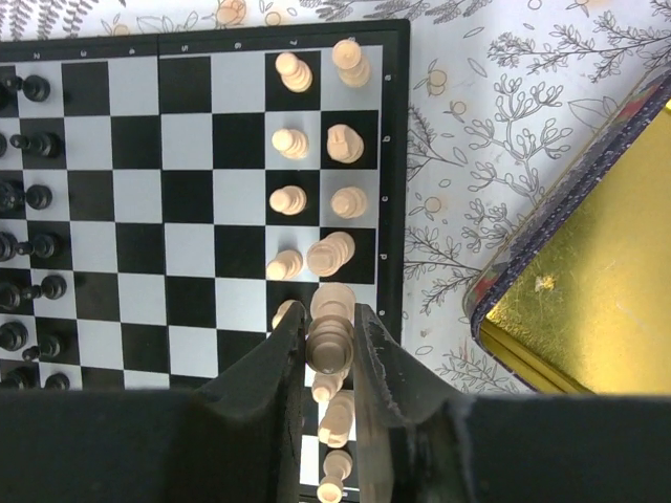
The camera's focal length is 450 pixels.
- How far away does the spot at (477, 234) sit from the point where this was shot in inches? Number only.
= 10.1
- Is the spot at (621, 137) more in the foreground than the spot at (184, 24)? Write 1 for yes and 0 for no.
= 1
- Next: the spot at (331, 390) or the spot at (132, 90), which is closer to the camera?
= spot at (331, 390)
